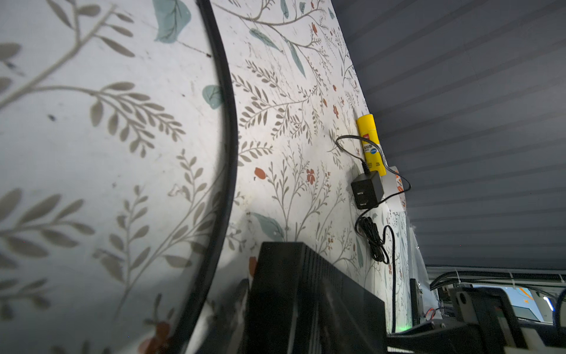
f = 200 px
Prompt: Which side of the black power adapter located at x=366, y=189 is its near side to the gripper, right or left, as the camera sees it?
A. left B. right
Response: A

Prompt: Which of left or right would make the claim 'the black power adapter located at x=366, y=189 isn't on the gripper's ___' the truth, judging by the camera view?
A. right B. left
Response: B

